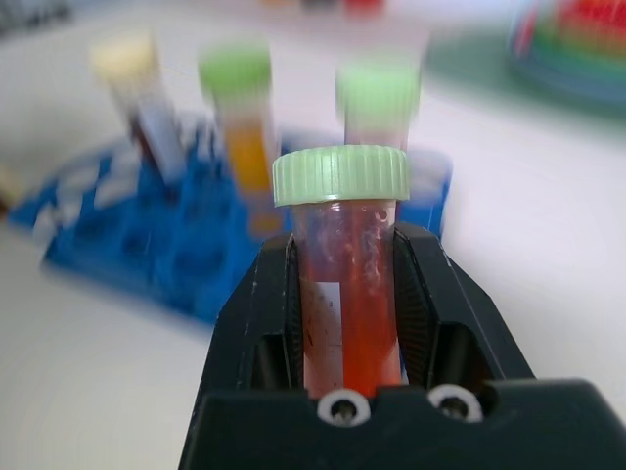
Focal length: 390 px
How far does the red test tube at (344, 295) lie from the point of view of this shot? Give it in mm. Roughly is fine. Tell me briefly. -> The camera is 90 mm from the red test tube at (344, 295).
I need to know: is pixel (180, 232) nearer the camera than pixel (373, 336) is? Yes or no? -> No.
please estimate depth for pixel (95, 161)
Give it in mm. Roughly is fine. Tell me briefly. -> It's about 268 mm away.
Give me the range from the camera to pixel (329, 379). Give it in mm. Roughly is fine. Tell me briefly. -> About 93 mm.
